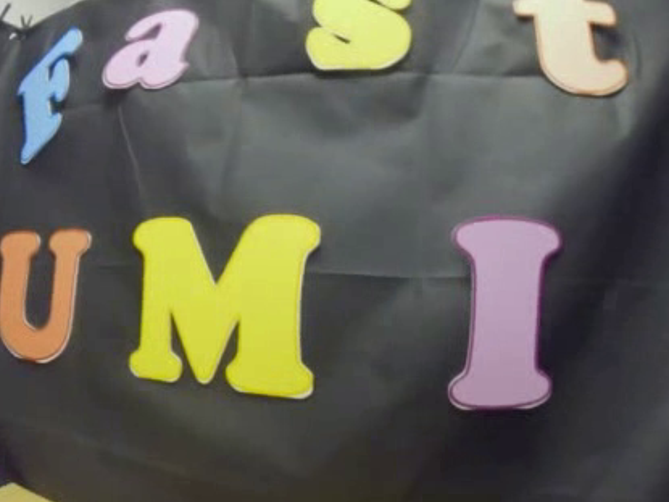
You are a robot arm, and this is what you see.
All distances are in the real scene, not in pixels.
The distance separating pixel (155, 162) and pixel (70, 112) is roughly 370 mm.
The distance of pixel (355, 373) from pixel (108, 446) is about 537 mm.
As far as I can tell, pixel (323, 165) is 874 mm from the camera.
